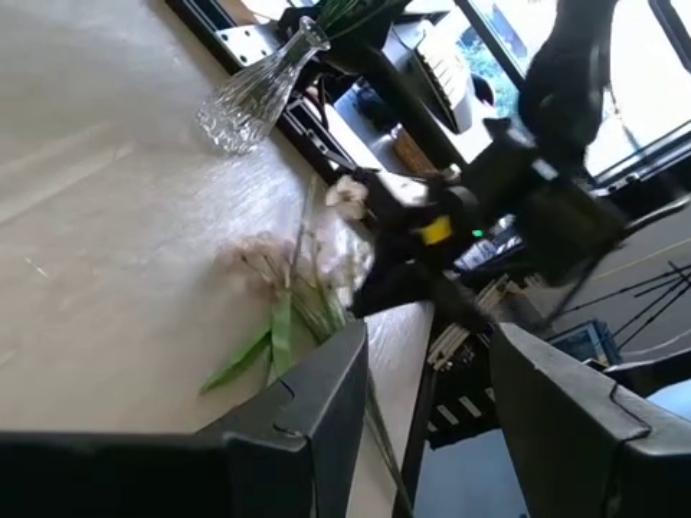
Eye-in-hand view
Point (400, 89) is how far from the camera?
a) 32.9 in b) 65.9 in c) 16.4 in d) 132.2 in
a
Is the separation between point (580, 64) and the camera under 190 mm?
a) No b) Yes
a
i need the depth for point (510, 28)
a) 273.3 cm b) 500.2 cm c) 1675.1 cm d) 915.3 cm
a
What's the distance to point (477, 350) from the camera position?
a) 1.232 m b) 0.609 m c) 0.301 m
b
